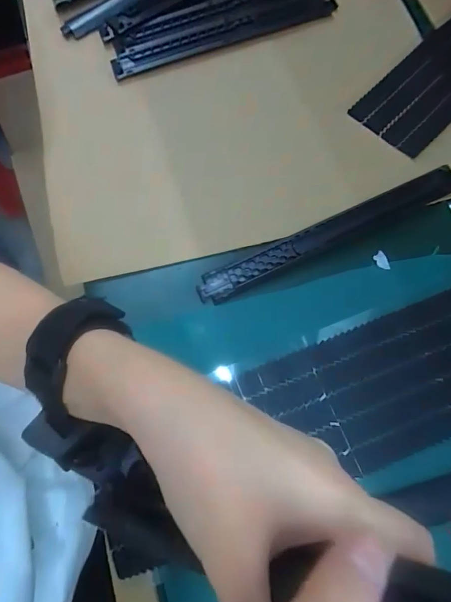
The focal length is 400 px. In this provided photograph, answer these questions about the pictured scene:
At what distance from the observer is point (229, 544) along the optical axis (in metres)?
0.136

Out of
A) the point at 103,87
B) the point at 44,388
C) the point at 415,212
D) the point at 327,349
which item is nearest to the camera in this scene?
the point at 44,388

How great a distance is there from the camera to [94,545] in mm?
350

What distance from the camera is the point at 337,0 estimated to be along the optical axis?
1.372ft

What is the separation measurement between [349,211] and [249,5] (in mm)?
251

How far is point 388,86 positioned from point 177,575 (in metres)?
0.447

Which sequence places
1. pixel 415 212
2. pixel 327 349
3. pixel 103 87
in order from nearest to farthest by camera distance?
1. pixel 327 349
2. pixel 415 212
3. pixel 103 87

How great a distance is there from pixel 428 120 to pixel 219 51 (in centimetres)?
21.2

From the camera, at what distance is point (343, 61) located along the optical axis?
15.41 inches

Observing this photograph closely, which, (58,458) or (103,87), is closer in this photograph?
(58,458)

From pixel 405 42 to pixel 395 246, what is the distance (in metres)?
0.214

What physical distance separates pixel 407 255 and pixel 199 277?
0.175m

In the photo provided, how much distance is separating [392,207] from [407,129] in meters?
0.084

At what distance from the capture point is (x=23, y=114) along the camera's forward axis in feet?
3.293

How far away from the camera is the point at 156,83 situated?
0.389 meters

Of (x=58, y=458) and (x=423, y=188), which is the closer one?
(x=58, y=458)

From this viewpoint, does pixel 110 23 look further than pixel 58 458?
Yes

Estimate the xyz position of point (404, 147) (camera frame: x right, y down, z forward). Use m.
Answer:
(0.160, -0.139, 0.369)

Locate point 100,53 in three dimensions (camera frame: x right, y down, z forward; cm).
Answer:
(-13.1, -25.7, 40.1)

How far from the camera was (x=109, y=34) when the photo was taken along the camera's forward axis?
1.299ft

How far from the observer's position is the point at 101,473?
0.198 meters

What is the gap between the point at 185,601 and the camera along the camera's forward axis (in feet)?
0.845

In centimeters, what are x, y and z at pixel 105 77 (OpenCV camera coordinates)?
(-12.0, -22.2, 38.4)
